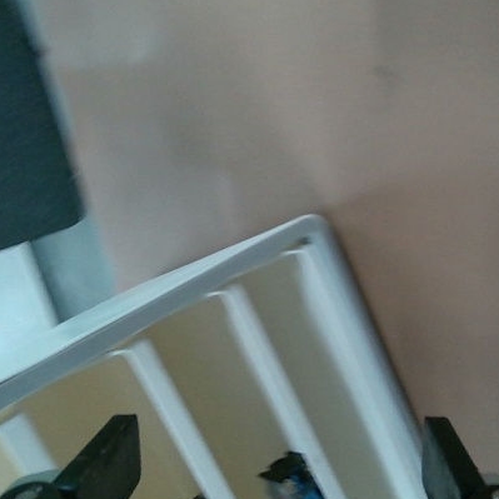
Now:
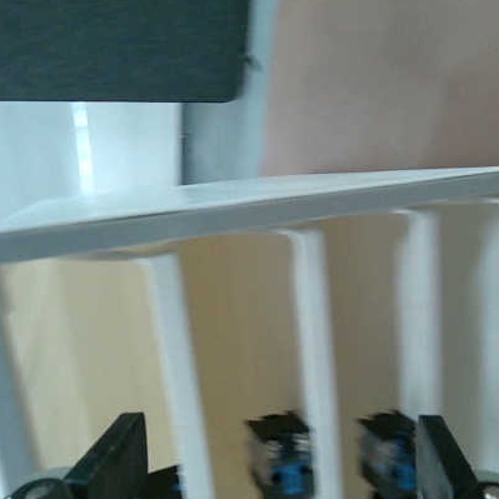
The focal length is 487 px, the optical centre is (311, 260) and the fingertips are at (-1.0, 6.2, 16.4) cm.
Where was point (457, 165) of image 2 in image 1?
[250, 235]
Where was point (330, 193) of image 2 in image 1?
[142, 306]
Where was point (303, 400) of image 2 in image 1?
[202, 482]
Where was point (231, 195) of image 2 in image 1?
[63, 339]
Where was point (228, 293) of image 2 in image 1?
[91, 423]
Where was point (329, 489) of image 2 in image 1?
out of view
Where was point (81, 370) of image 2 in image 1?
out of view
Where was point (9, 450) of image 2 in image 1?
out of view
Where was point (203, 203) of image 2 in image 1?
[34, 359]
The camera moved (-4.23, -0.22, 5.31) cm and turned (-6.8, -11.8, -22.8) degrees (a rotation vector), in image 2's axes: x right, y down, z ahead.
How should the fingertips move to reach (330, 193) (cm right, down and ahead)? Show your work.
Match in image 1: (142, 306)
Lens distortion: small
Without the rotation = (142, 306) rotated by (6.8, 11.8, 22.8) degrees = (252, 202)
Shift in x = 252 - 330 = -78 px
Pixels from centre = 252 - 311 = -59 px
Depth = (focal length * move right - pixels from centre * move ahead) / shift = (487 * (-4.23) - (-59) * 5.31) / (-78) = (-2060.01 - (-313.29)) / (-78) = -1746.72 / (-78) = 22.4 cm
Right of the camera = (x - centre x) * depth / focal length = (330 - 311) * 22.4 / 487 = 0.9 cm
Down from the camera = (y - centre y) * depth / focal length = (193 - 260) * 22.4 / 487 = -3.1 cm
From the fingertips = (right, down, depth) - fingertips = (0.9, -3.1, 22.4) - (-1.0, 6.2, 16.4) = (1.9, -9.3, 6.0) cm
Between the fingers? no
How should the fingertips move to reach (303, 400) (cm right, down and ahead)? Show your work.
Match in image 1: (202, 482)
Lens distortion: small
Without the rotation = (202, 482) rotated by (6.8, 11.8, 22.8) degrees = (244, 375)
Shift in x = 244 - 303 = -59 px
Pixels from centre = 244 - 311 = -67 px
Depth = (focal length * move right - pixels from centre * move ahead) / shift = (487 * (-4.23) - (-67) * 5.31) / (-59) = (-2060.01 - (-355.77)) / (-59) = -1704.24 / (-59) = 28.9 cm
Right of the camera = (x - centre x) * depth / focal length = (303 - 311) * 28.9 / 487 = -0.5 cm
Down from the camera = (y - centre y) * depth / focal length = (400 - 260) * 28.9 / 487 = 8.3 cm
From the fingertips = (right, down, depth) - fingertips = (-0.5, 8.3, 28.9) - (-1.0, 6.2, 16.4) = (0.5, 2.1, 12.5) cm
Between the fingers? no
